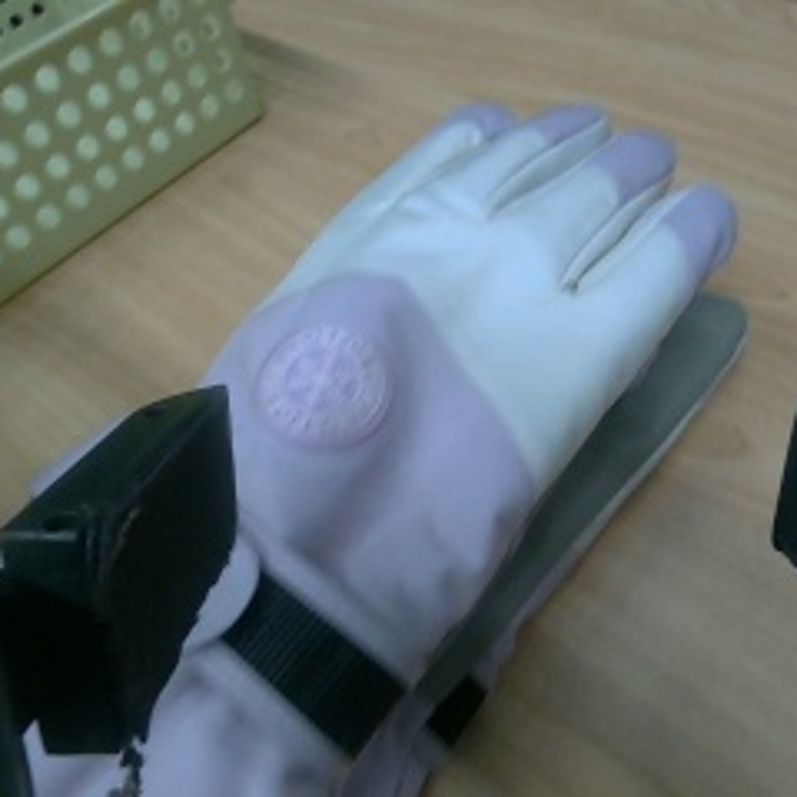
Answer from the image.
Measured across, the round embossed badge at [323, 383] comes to 2.7 cm.
